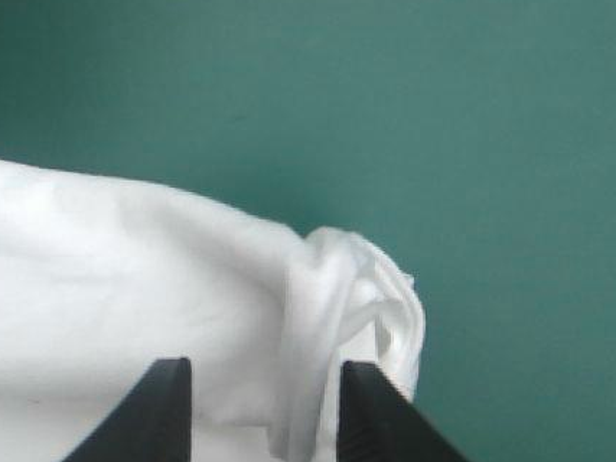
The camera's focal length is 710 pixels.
Query: what is distance of the spot at (68, 192) to the camera
In cm, please.
Result: Approximately 16.6 centimetres
Query: what is distance of the spot at (318, 231) to the camera
In cm, please.
Result: Approximately 19.6 centimetres
Query: what is distance of the spot at (397, 84) to the camera
In cm, please.
Result: Approximately 19.6 centimetres
Query: what is distance of the spot at (3, 142) to the camera
In cm, please.
Result: Approximately 18.9 centimetres
